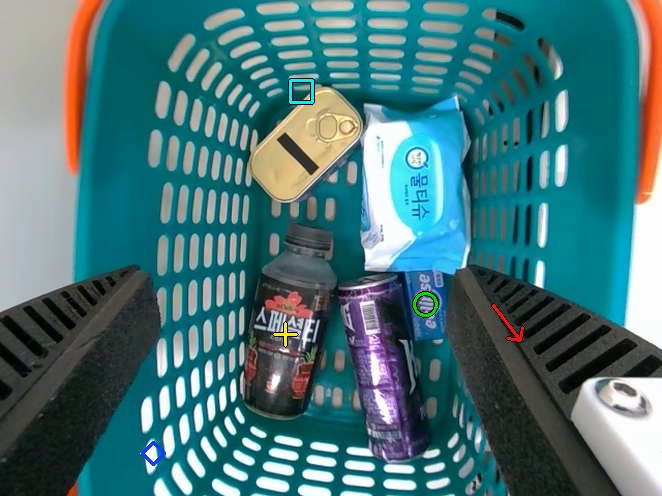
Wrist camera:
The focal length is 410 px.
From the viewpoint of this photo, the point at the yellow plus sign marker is 33 centimetres away.
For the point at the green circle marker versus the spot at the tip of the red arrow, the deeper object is the point at the green circle marker.
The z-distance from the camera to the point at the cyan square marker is 36 centimetres.
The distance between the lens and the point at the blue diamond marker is 26 centimetres.
